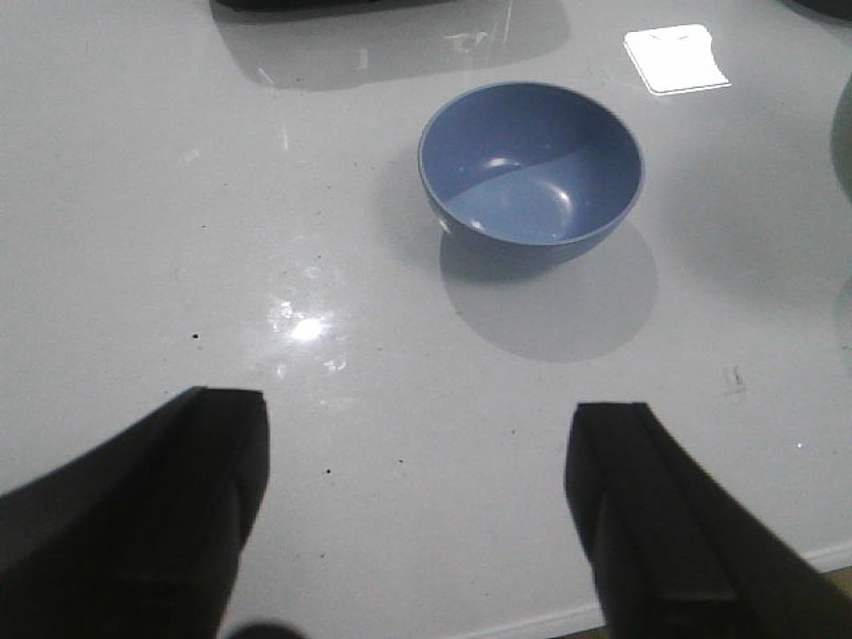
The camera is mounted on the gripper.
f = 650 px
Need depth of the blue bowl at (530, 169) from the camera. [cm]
45.4 centimetres

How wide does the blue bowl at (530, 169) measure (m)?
0.133 metres

